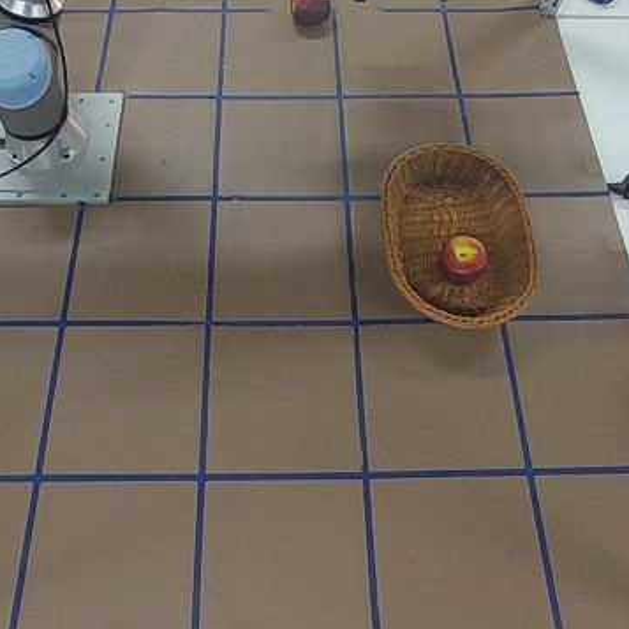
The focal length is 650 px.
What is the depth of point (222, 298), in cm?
108.5
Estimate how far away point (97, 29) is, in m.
1.390
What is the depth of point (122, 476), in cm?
94.8
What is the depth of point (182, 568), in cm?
88.8
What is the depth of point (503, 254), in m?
1.088
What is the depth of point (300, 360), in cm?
103.1
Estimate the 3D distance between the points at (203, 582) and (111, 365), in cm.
34.3
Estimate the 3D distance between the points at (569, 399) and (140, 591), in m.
0.683
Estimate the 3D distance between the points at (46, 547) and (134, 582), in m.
0.134
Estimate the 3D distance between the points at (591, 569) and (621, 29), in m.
1.164
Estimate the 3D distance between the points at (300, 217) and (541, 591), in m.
0.661
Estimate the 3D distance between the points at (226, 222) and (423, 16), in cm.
65.2
